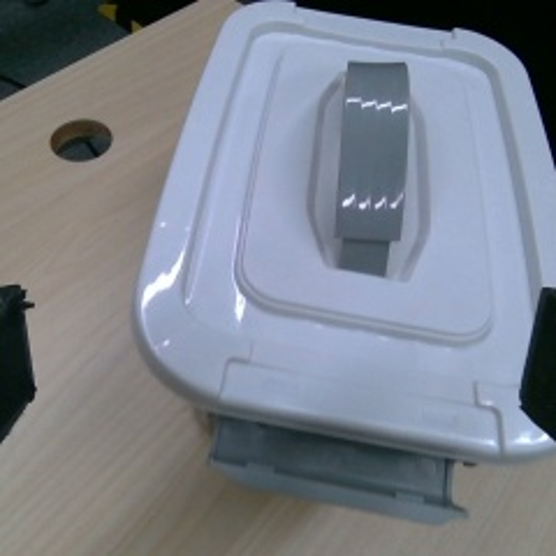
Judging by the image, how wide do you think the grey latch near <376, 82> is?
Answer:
0.024 meters
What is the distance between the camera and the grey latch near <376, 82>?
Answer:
0.194 meters
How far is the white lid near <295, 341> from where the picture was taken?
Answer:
0.178 meters
